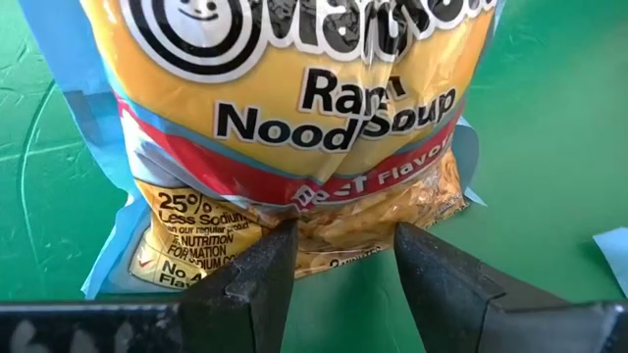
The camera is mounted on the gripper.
Find the real distance, not the image one, between the point at (39, 97) and the point at (551, 82). Measure in mm.
221 millimeters
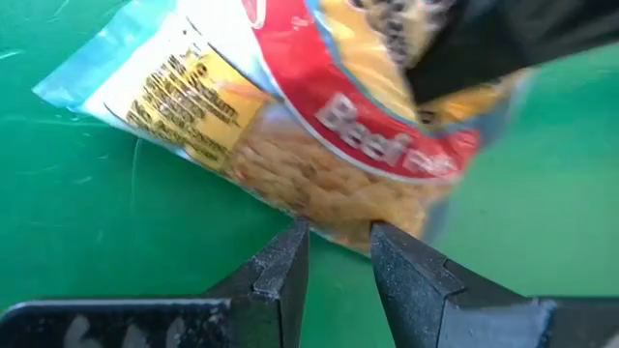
Find the real distance, not the image one, between the point at (55, 115) and the point at (187, 76). Measure in mm.
54 millimeters
